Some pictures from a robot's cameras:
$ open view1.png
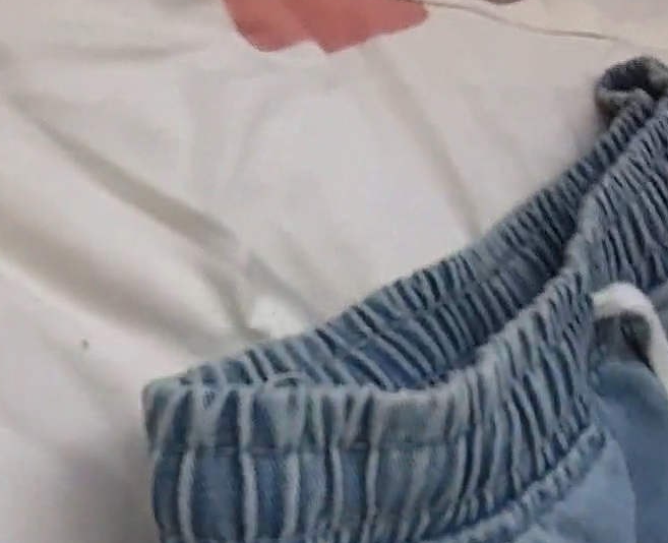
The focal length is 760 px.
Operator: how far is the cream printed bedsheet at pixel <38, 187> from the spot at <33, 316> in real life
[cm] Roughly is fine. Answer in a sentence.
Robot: From the spot at <33, 316> to the cream printed bedsheet at pixel <38, 187> it is 3 centimetres.
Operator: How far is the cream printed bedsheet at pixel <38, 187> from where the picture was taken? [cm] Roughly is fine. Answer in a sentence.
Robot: From where the picture was taken, the cream printed bedsheet at pixel <38, 187> is about 18 centimetres away.
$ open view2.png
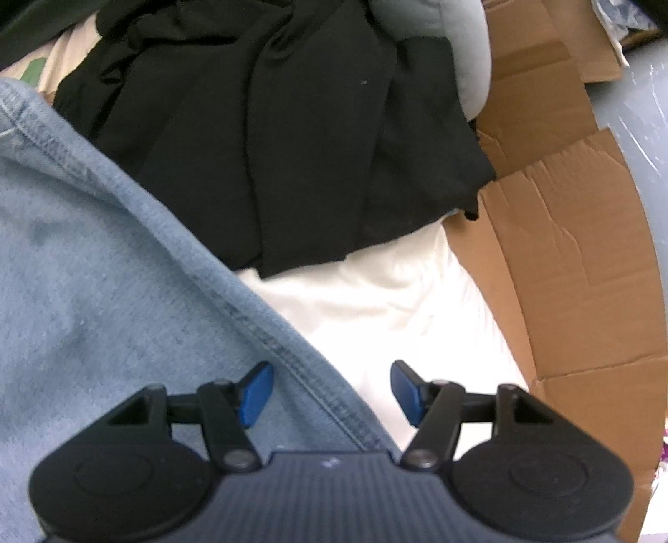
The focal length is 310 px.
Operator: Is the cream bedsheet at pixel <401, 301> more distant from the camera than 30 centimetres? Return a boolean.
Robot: False
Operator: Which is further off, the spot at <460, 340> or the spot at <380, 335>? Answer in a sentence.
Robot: Of the spot at <460, 340> and the spot at <380, 335>, the one with the larger depth is the spot at <460, 340>.
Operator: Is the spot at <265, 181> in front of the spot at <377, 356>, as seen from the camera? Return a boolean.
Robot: True
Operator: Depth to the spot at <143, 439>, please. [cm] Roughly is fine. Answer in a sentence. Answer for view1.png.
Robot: The photo places the spot at <143, 439> at a depth of 18 centimetres.
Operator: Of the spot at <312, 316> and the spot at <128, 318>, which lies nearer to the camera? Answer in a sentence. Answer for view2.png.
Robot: In the comparison between the spot at <312, 316> and the spot at <128, 318>, the closer to the camera is the spot at <128, 318>.
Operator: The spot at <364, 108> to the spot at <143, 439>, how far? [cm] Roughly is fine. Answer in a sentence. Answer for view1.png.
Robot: The segment joining the spot at <364, 108> and the spot at <143, 439> has a length of 14 centimetres.
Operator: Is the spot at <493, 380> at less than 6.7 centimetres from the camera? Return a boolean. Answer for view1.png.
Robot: False
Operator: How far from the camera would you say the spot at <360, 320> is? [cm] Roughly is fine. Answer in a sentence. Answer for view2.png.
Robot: The photo places the spot at <360, 320> at a depth of 19 centimetres.
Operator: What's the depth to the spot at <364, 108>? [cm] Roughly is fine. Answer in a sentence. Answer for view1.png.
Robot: The spot at <364, 108> appears at a camera distance of 25 centimetres.
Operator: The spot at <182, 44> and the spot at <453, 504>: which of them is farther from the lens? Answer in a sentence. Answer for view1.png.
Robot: Of the spot at <182, 44> and the spot at <453, 504>, the one farther from the camera is the spot at <182, 44>.
